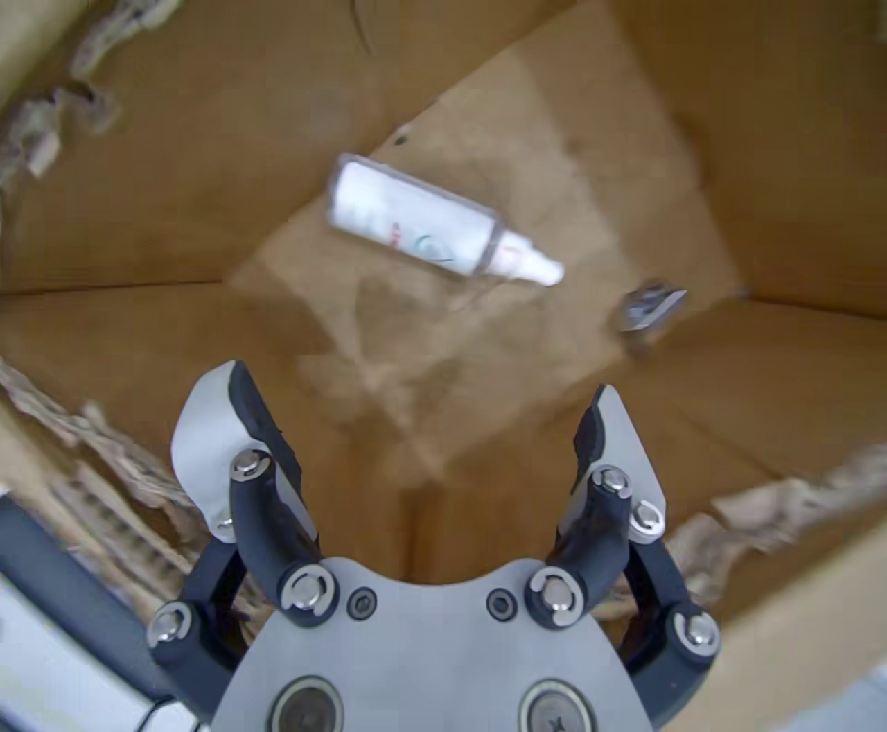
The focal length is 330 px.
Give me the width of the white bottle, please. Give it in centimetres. 3.9 centimetres.
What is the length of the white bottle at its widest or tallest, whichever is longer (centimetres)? 14.3 centimetres.
